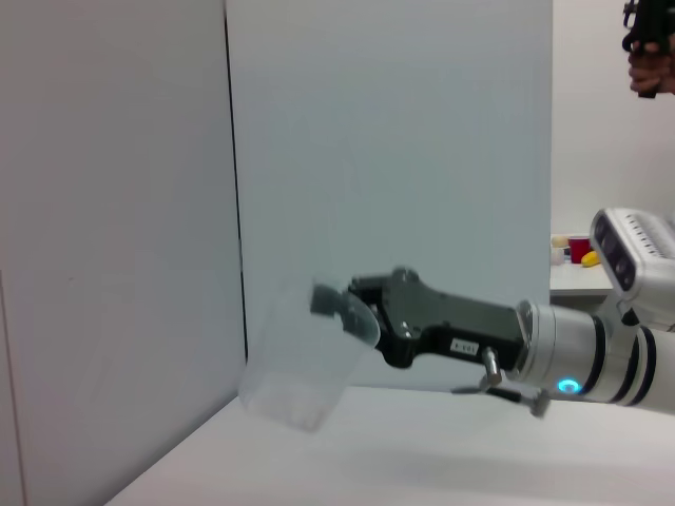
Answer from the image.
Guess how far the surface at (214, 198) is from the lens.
about 79.6 cm
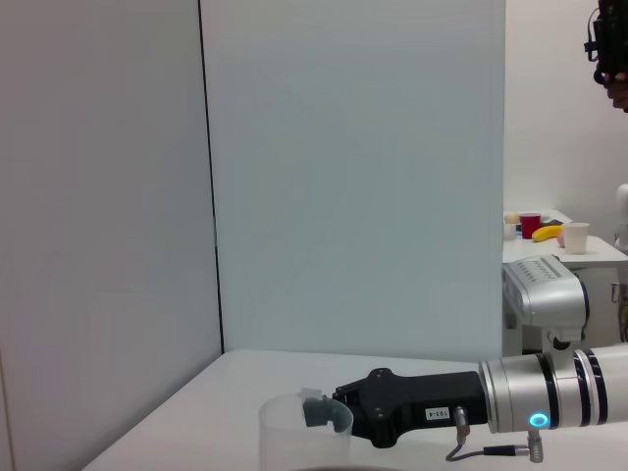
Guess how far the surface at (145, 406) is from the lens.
about 69.3 cm
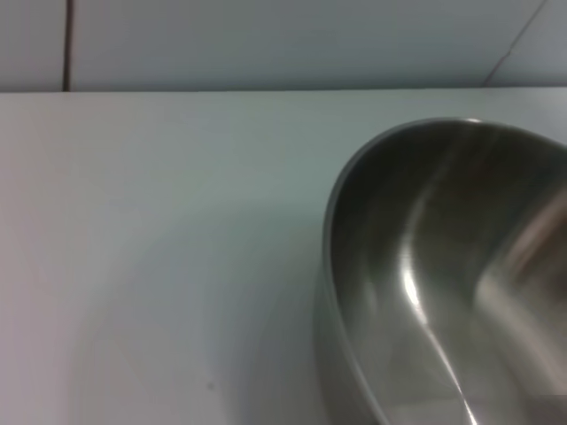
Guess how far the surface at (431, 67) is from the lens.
about 47.7 cm
